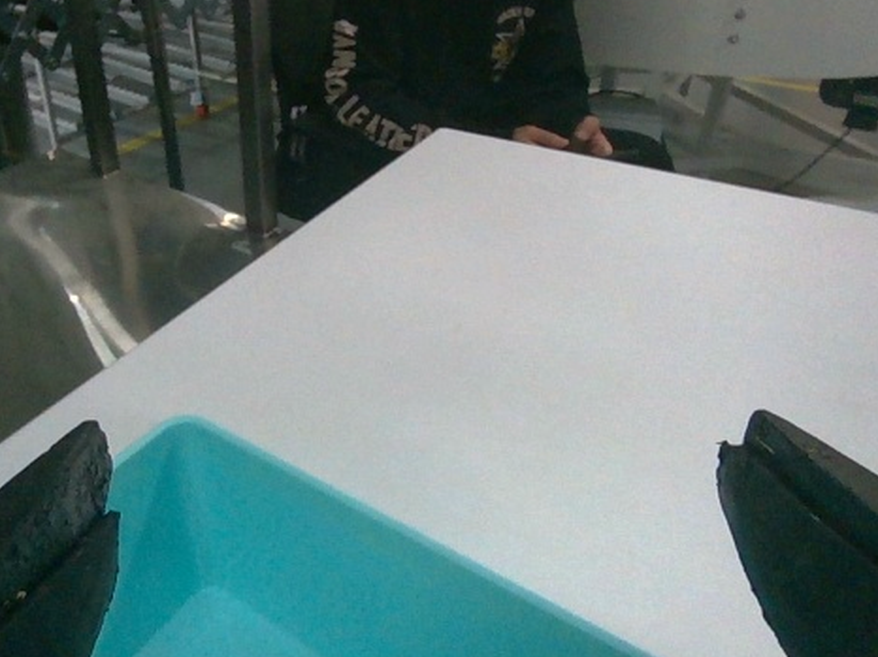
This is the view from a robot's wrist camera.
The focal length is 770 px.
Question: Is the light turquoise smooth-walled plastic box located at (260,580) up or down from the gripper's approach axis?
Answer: down

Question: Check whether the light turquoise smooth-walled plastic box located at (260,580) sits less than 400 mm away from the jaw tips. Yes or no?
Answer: yes

